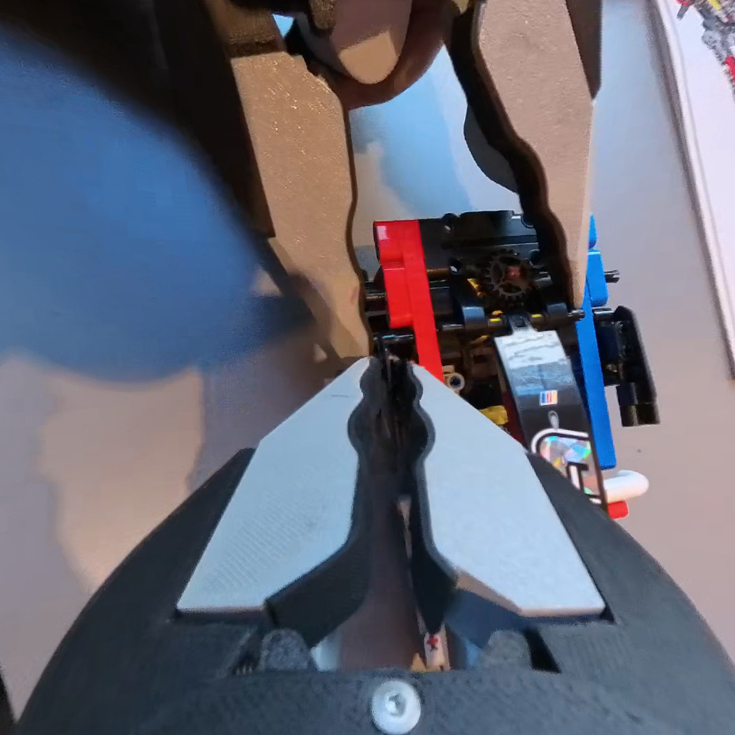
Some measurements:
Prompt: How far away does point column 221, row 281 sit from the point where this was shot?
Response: 19.7 cm

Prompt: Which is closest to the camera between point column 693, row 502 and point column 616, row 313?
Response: point column 616, row 313

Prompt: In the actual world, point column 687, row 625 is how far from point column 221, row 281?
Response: 19.2 cm

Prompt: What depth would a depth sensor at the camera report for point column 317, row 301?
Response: 14.0 cm

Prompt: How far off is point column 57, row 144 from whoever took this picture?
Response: 19.7 cm

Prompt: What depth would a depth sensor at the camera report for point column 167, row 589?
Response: 6.5 cm

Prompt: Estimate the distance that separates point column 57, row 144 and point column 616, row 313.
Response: 23.6 cm

